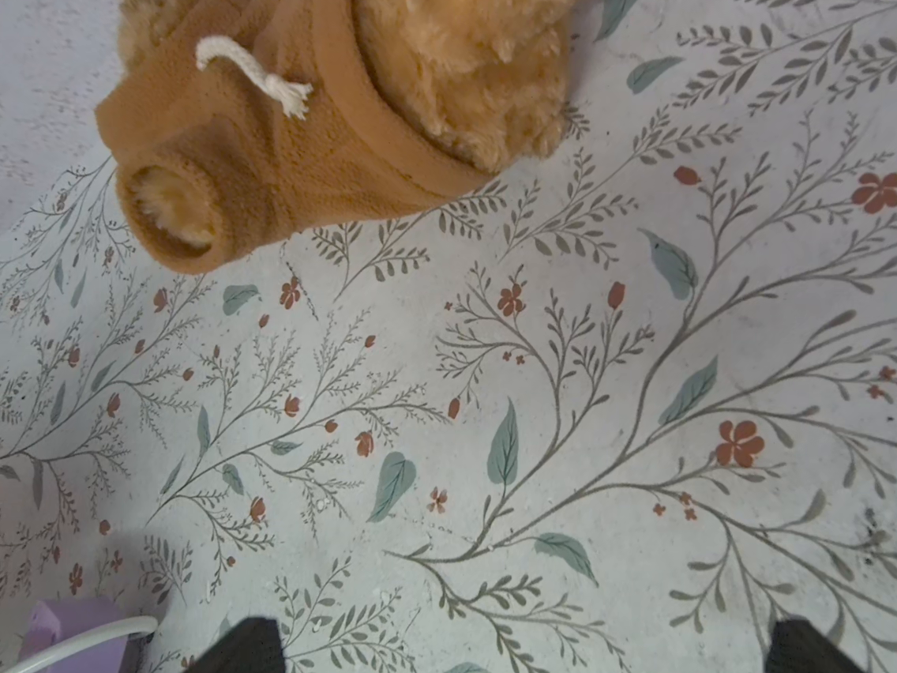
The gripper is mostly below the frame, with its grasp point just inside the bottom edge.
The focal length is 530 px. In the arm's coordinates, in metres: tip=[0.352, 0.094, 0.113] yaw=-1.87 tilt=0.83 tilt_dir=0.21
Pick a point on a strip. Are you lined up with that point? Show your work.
Strip: at (67, 667)
Spot straight below the gripper: (666, 576)
Gap right in the picture ≈ -0.289 m
Gap up in the picture ≈ -0.056 m
Picture right, in the arm's axes = (cos(yaw), sin(yaw)) = (cos(-1.87), sin(-1.87)) = (-0.295, -0.956)
Picture up, in the arm's axes = (-sin(yaw), cos(yaw)) = (0.956, -0.295)
Move = gap right × picture right + gap up × picture up = -0.289 × (-0.295, -0.956) + (-0.056) × (0.956, -0.295) = (0.032, 0.293) m
Target = tip + move = (0.352, 0.094) + (0.032, 0.293) = (0.384, 0.387) m
Length of the move = √(0.032² + 0.293²) = 0.295 m
Lined up (within 0.02 m)? 0.295 ≥ 0.02, so no
